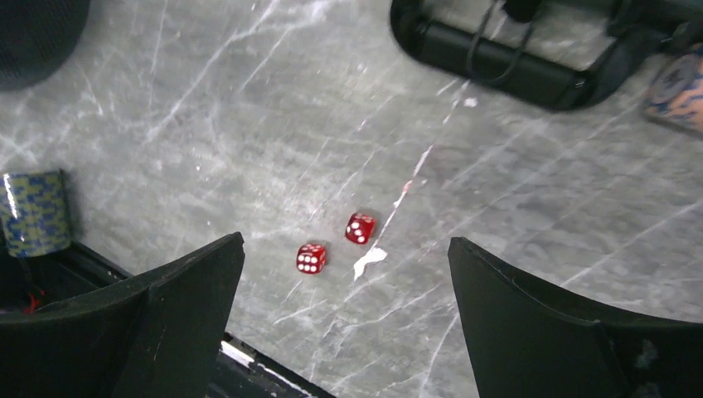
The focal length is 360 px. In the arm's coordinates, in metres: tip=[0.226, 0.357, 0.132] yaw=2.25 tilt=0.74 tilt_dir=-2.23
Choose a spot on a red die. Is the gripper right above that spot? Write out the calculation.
Red die: pixel (362, 223)
Where the gripper would land: (384, 199)
Gap right in the image ≈ -0.013 m
Gap up in the image ≈ -0.016 m
Image right, in the arm's axes = (cos(yaw), sin(yaw)) = (cos(2.25), sin(2.25)) = (-0.628, 0.778)
Image up, in the arm's axes = (-sin(yaw), cos(yaw)) = (-0.778, -0.628)
Move = gap right × image right + gap up × image up = -0.013 × (-0.628, 0.778) + (-0.016) × (-0.778, -0.628) = (0.021, 0.000) m
Goal = tip + move = (0.226, 0.357) + (0.021, 0.000) = (0.247, 0.357) m
Length of the move = √(0.021² + 0.000²) = 0.021 m
Lined up (within 0.02 m)? 0.021 ≥ 0.02, so no
